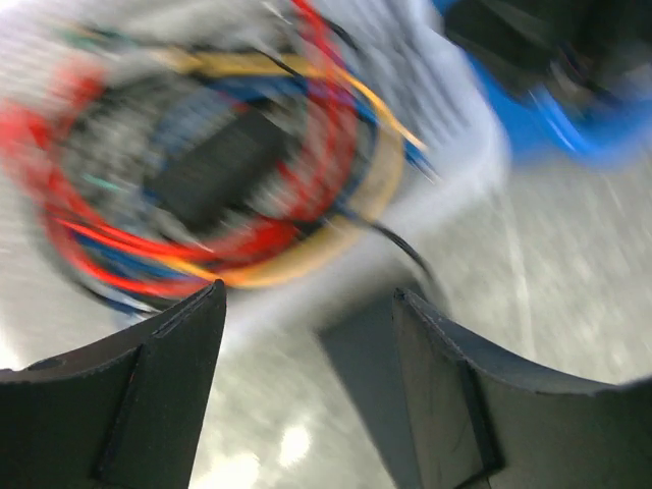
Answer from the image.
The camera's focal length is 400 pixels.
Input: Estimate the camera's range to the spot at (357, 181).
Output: From where the picture was taken, the spot at (357, 181) is about 0.312 m away.
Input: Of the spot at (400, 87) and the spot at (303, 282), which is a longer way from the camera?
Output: Comparing the spot at (400, 87) with the spot at (303, 282), the object at greater depth is the spot at (400, 87).
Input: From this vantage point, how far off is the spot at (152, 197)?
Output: The image puts the spot at (152, 197) at a depth of 0.307 m.
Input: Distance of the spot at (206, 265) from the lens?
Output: Relative to the camera, the spot at (206, 265) sits at a depth of 0.296 m.
